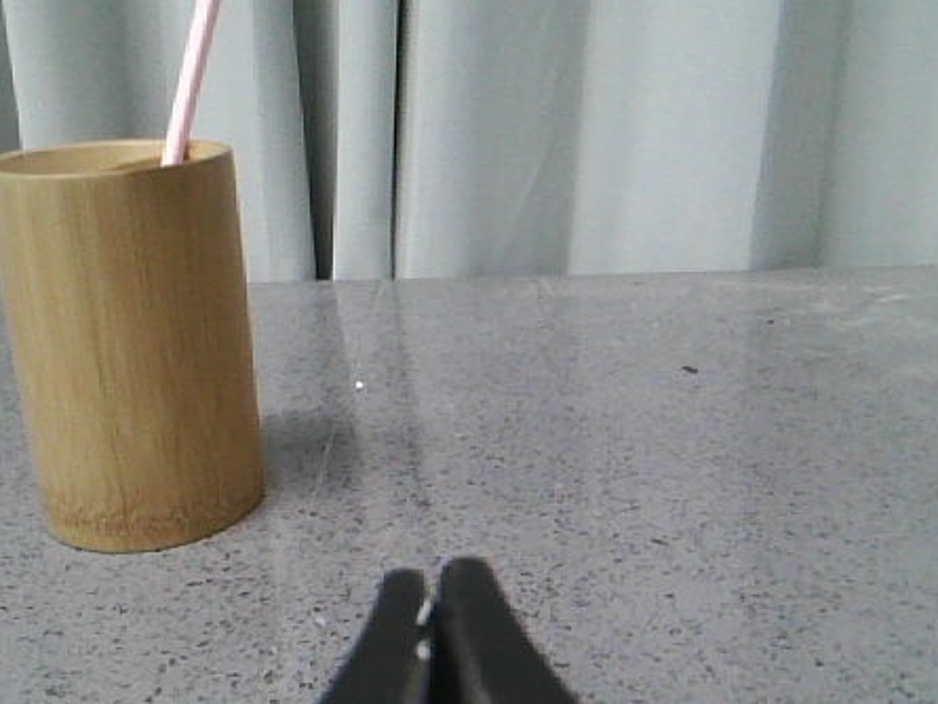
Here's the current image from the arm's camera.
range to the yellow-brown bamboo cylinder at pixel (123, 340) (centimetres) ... 32.6
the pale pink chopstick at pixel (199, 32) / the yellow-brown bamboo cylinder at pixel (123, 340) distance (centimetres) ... 12.8
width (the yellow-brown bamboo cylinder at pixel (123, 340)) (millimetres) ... 76
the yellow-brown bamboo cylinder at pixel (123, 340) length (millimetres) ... 148
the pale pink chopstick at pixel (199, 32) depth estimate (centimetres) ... 38.3
